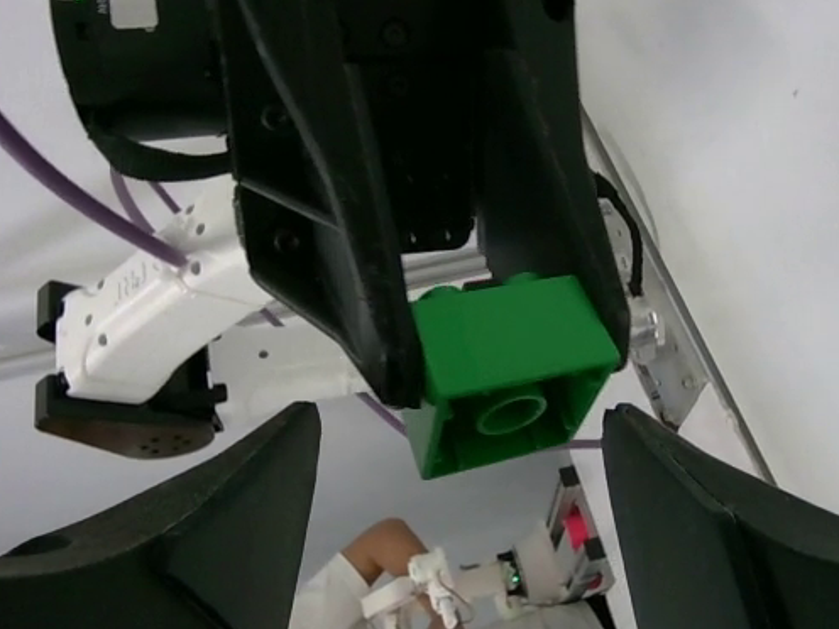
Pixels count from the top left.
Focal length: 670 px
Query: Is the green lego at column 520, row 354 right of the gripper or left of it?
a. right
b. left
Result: a
